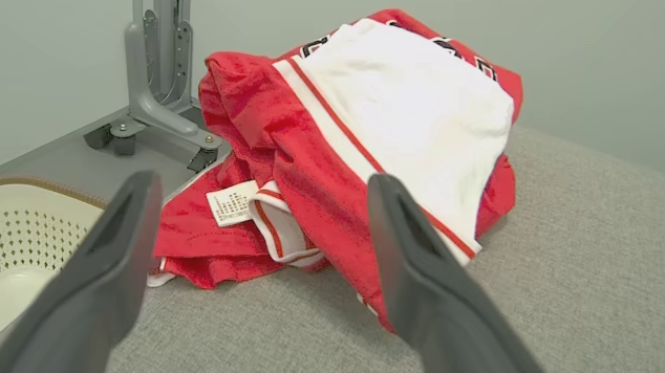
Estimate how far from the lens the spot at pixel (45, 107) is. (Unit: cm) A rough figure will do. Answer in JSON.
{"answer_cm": 74}
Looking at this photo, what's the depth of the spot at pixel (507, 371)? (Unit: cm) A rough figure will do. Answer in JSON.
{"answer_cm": 7}
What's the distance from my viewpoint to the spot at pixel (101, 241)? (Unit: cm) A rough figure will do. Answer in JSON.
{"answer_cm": 8}
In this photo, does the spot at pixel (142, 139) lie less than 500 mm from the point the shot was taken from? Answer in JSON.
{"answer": false}
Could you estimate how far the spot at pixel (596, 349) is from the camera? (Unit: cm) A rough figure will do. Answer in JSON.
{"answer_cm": 28}
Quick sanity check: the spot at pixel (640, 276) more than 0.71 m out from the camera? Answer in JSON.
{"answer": false}
